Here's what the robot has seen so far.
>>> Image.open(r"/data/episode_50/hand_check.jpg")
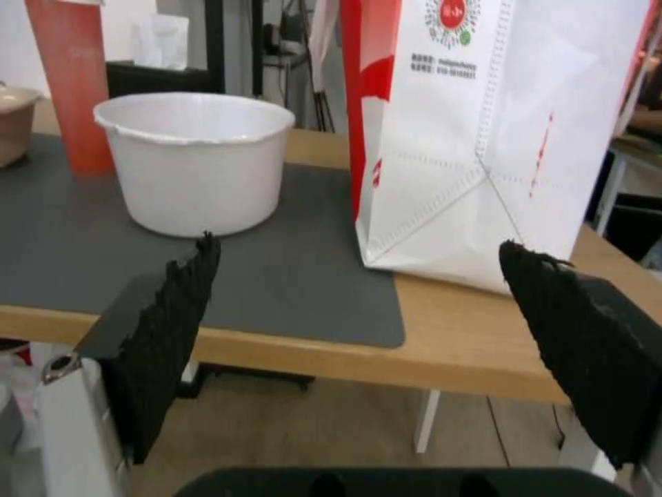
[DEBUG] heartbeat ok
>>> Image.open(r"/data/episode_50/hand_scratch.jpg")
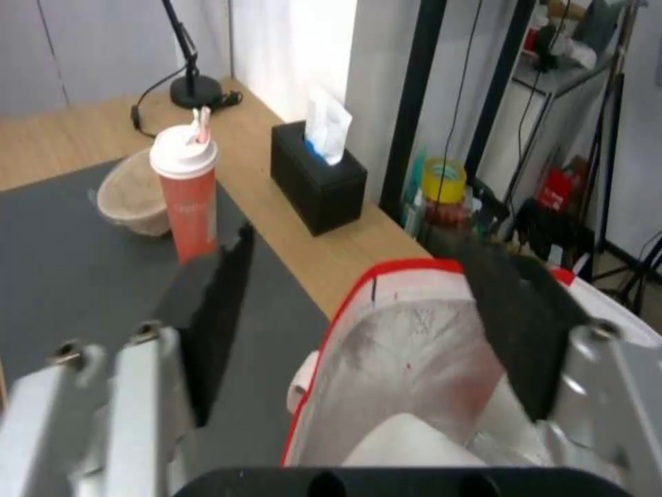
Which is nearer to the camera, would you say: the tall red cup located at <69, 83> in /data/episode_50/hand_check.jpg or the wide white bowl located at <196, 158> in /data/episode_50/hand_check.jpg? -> The wide white bowl sits closer.
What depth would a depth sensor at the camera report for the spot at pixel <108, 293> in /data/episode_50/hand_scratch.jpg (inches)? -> 21.3in or so.
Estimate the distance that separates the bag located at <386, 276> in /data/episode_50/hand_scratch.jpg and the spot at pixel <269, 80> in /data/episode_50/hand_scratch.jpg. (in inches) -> I get 35.0in.
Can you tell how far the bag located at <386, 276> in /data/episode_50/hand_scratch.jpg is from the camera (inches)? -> Estimated at 9.3in.
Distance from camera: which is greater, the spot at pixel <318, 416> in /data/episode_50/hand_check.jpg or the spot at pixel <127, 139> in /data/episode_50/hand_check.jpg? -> That's the spot at pixel <318, 416> in /data/episode_50/hand_check.jpg.
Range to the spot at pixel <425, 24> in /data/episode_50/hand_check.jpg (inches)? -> Depth: 11.7in.
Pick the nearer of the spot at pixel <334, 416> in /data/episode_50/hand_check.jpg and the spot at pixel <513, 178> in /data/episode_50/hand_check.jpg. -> The spot at pixel <513, 178> in /data/episode_50/hand_check.jpg is closer to the camera.
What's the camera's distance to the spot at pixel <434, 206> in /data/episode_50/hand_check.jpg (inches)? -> It's about 13.1in away.
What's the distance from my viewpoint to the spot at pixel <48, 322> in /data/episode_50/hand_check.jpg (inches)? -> I'd say 10.9in.
